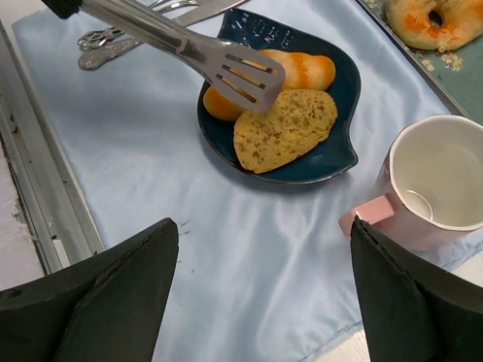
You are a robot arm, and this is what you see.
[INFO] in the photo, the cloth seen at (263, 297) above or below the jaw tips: Below
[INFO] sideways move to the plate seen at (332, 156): 53 mm to the right
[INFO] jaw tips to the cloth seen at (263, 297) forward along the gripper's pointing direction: 48 mm
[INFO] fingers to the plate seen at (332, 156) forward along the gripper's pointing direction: 159 mm
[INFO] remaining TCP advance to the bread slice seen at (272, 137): 165 mm
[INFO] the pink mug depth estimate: 301 mm
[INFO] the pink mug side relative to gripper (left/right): Right
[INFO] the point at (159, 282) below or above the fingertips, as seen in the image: Below
